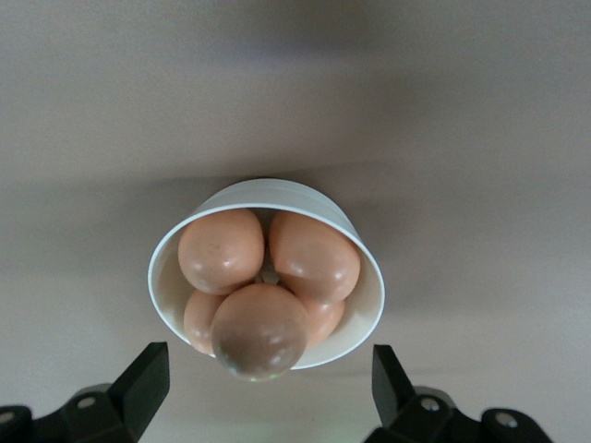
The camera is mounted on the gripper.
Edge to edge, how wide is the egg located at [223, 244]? 0.040 m
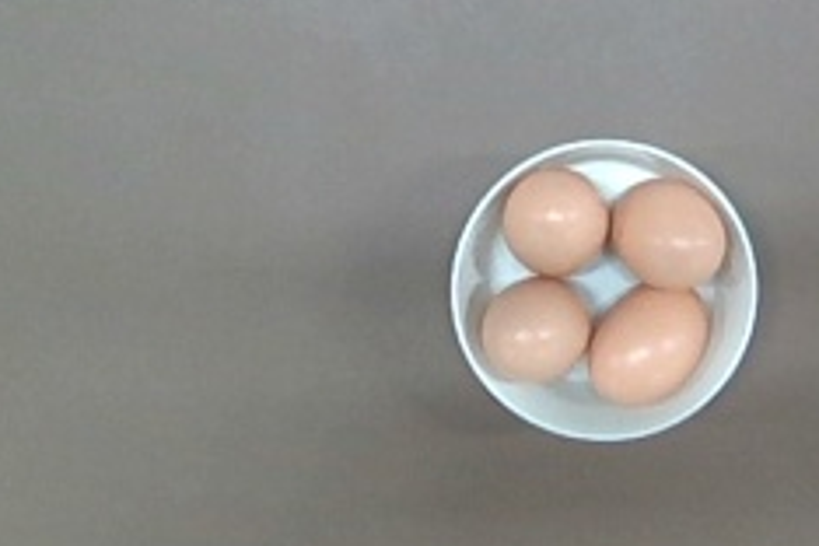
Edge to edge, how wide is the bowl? 0.121 m
